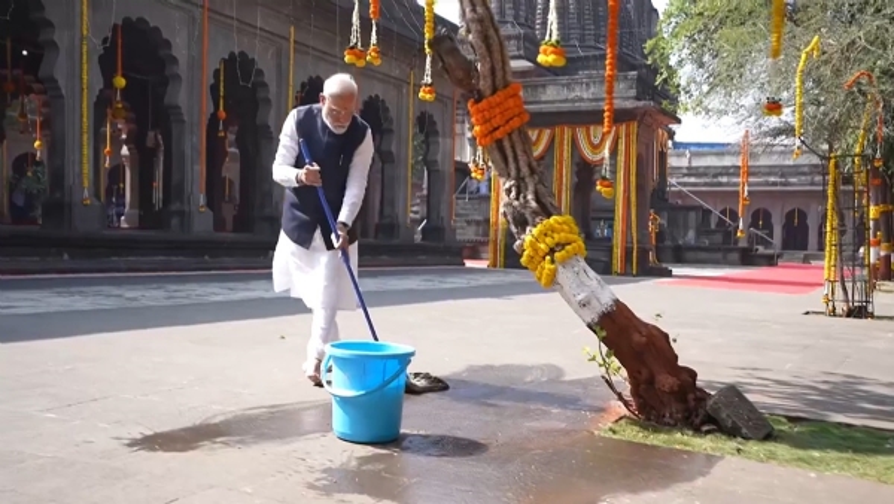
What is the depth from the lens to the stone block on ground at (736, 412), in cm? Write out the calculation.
Edges: (717, 390), (765, 439)
True size across the line of sight: about 34.0 cm
Apparent size = sqrt((765 - 717)^2 + (439 - 390)^2) = 69 px
Focal length: about 840 px
Distance = focal length * true size / apparent size = 840 * 34.0 / 69 = 413.9 cm
